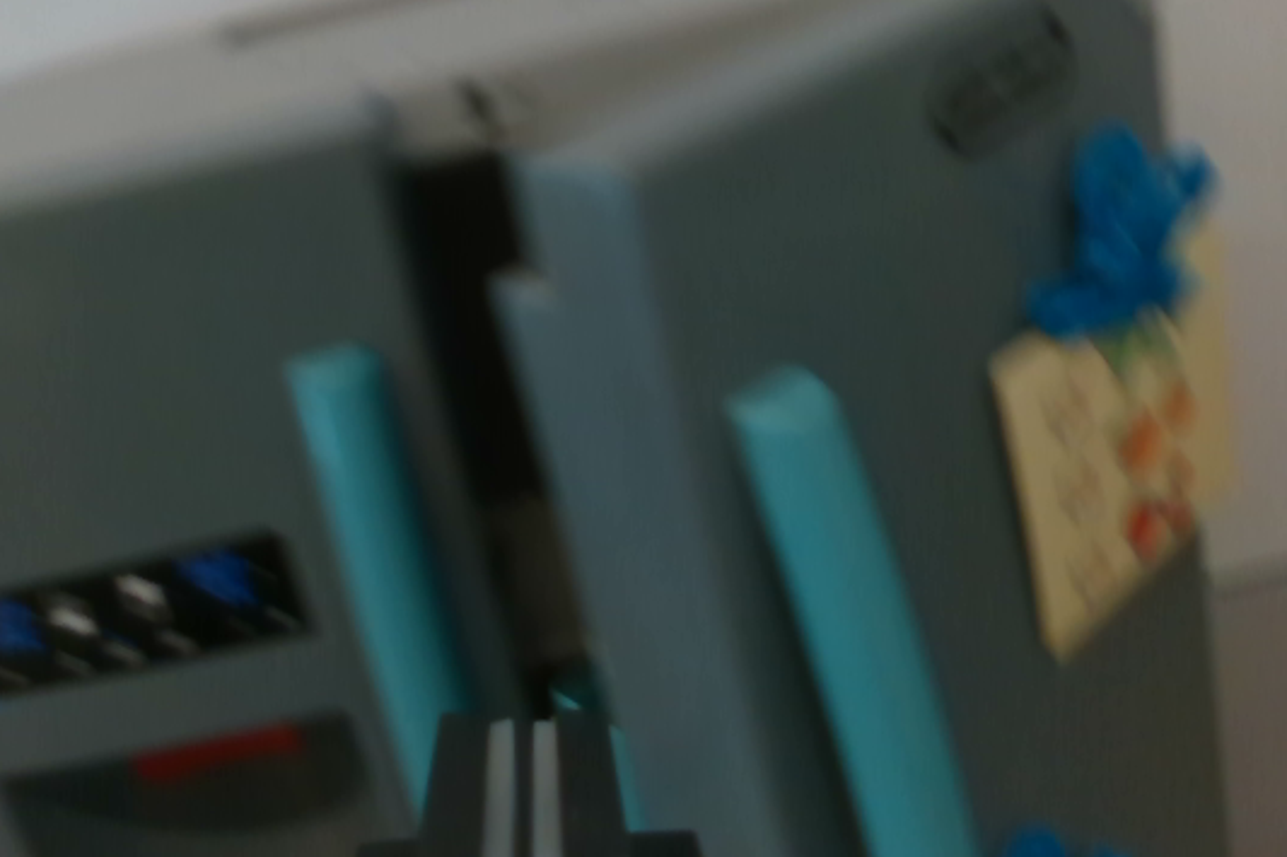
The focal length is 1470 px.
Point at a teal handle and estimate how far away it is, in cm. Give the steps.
Pixel: (363, 546)
Endpoints: (345, 588), (438, 563)
Size in the image = √((438 − 345)² + (588 − 563)²) = 96 px
True size ≈ 2.0 cm
Distance from the camera = focal length × true size / size in the image = 1470 × 2.0 / 96 = 30.6 cm
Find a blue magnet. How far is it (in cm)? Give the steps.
Pixel: (1119, 232)
Endpoints: (1094, 333), (1151, 156)
Size in the image = √((1151 − 1094)² + (333 − 156)²) = 186 px
True size ≈ 3.8 cm
Distance from the camera = focal length × true size / size in the image = 1470 × 3.8 / 186 = 30.0 cm
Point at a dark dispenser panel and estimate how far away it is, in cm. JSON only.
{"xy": [117, 619], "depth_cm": 31.7}
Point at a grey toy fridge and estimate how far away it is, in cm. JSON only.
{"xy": [105, 389], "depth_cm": 30.0}
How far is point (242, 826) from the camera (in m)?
0.378
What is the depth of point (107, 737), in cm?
32.7
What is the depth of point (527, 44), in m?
0.318
